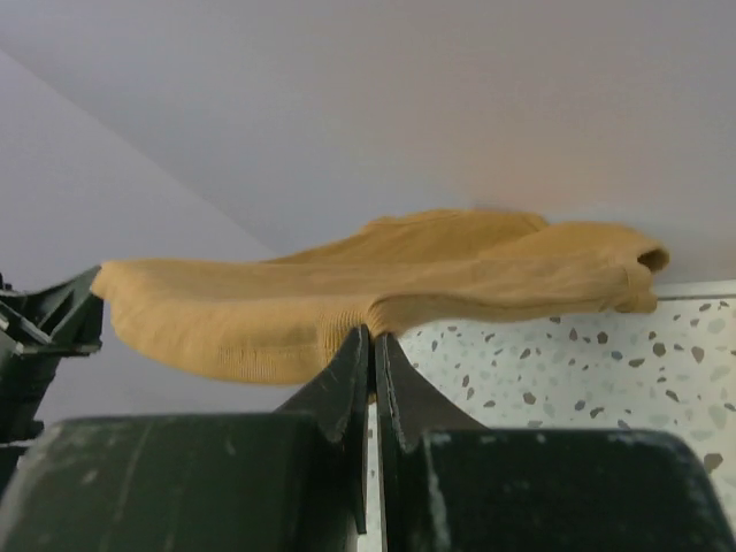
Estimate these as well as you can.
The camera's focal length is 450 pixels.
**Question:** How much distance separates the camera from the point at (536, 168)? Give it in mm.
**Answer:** ~505 mm

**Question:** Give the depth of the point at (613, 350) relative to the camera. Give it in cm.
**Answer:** ~60 cm

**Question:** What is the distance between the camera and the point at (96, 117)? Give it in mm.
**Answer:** ~737 mm

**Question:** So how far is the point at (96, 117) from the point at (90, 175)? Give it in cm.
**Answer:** ~9 cm

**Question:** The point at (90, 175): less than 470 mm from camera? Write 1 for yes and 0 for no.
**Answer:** 0

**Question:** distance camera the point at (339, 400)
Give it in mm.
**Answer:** ~85 mm

